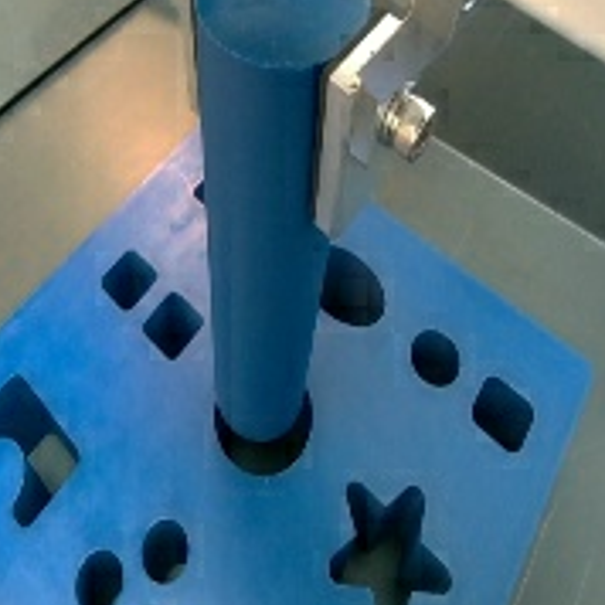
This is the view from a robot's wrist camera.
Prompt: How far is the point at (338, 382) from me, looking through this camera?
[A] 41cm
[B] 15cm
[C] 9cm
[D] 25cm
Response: D

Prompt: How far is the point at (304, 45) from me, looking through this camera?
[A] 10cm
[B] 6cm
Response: A

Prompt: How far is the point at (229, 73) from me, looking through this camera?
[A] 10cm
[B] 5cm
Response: A

